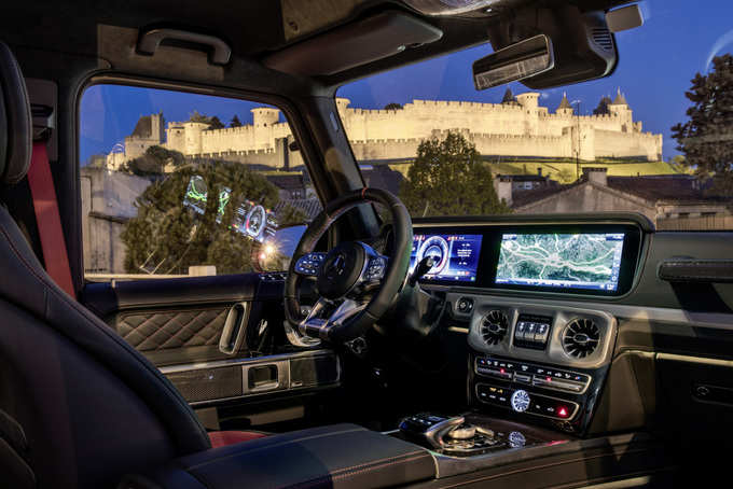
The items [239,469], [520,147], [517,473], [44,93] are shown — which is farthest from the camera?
[520,147]

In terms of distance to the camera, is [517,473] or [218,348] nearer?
[517,473]

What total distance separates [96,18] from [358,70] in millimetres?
1132

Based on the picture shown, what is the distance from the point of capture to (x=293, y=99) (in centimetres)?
309

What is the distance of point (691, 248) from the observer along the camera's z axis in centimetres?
192

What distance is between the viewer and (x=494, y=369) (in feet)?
7.17

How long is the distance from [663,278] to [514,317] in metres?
0.49

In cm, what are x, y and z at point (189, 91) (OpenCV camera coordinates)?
(-79, -68, 284)

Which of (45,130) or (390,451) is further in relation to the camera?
(45,130)

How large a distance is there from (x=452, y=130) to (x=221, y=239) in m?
38.3

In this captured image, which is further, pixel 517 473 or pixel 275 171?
pixel 275 171

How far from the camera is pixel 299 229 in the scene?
3271mm

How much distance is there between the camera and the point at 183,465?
3.47 ft

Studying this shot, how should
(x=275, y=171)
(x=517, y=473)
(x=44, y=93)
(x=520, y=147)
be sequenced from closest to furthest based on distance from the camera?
(x=517, y=473) < (x=44, y=93) < (x=275, y=171) < (x=520, y=147)

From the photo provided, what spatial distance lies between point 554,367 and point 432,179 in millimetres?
18712

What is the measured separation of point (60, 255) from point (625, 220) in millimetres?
2027

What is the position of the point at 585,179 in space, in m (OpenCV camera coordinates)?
(3.66, -1.09, 10.66)

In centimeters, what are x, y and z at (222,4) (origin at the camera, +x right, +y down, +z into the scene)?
(-57, -96, 254)

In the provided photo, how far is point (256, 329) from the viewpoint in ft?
9.20

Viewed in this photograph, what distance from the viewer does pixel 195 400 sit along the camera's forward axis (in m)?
2.50

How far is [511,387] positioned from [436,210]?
1.24 m

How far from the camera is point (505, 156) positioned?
133ft

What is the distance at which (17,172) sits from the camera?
1082 mm
